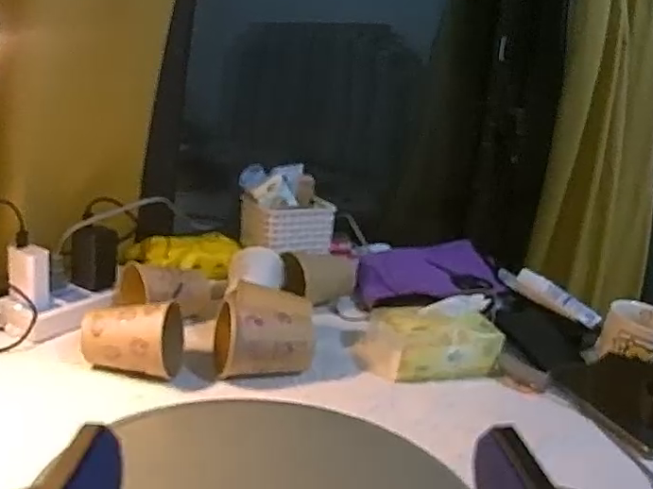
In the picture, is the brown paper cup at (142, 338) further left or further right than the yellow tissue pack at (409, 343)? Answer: left
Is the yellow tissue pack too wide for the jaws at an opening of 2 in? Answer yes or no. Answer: Yes.
